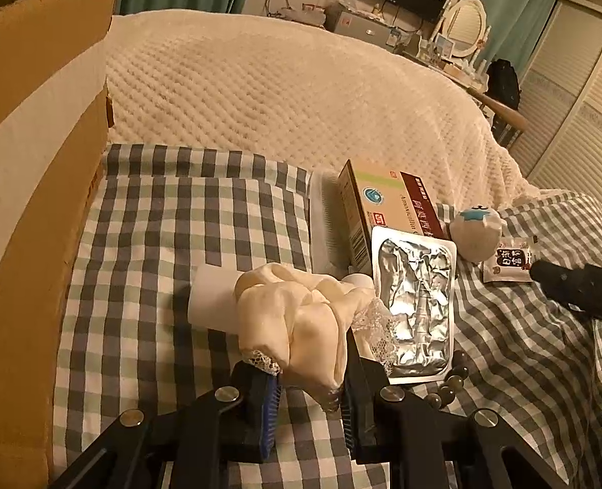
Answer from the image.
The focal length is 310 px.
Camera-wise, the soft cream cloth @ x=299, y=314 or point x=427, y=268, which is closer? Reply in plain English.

Comparing the soft cream cloth @ x=299, y=314 with point x=427, y=268, the nearer to the camera is the soft cream cloth @ x=299, y=314.

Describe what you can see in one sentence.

A gripper holds a cream, satiny bunched fabric item above a checked cloth, with a silver blister pack, a small box and other items nearby, and a cream quilted bed behind.

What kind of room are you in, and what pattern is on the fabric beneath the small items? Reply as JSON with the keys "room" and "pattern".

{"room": "bedroom", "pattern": "checked"}

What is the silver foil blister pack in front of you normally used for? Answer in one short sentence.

It normally holds pills or capsules in separate sealed pockets.

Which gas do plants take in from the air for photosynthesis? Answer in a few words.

Carbon dioxide

